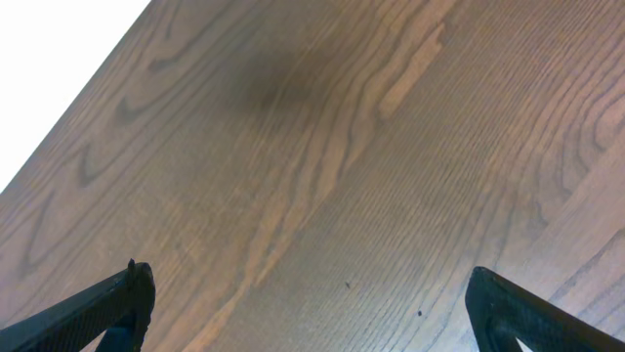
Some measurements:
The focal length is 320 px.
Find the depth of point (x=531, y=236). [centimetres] Its depth is about 29.4 centimeters.
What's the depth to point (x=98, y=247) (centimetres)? Estimated at 38.2 centimeters.
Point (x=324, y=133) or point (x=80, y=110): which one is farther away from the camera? point (x=80, y=110)
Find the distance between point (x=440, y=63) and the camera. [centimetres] The depth is 33.5 centimeters.
